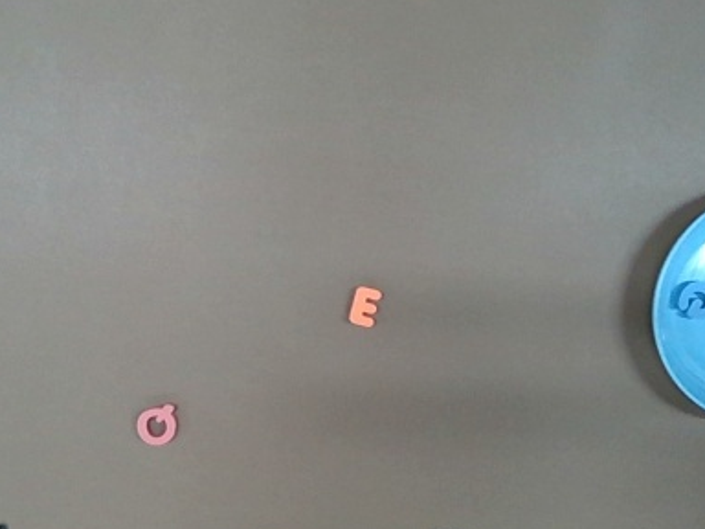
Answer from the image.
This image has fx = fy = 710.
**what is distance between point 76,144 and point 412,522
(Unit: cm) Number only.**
43.3

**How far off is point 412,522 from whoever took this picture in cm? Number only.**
62.5

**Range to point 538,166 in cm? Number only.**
61.8

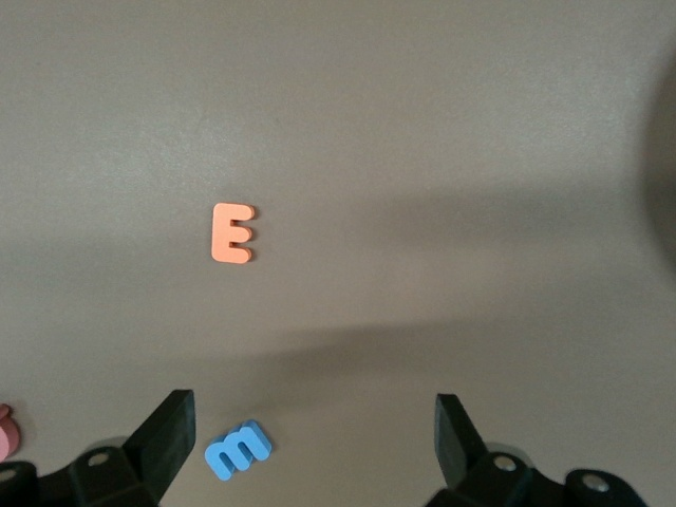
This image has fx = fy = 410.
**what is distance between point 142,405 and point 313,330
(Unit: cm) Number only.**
11.6

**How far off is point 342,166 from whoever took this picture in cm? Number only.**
21.9

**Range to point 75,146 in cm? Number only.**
22.0

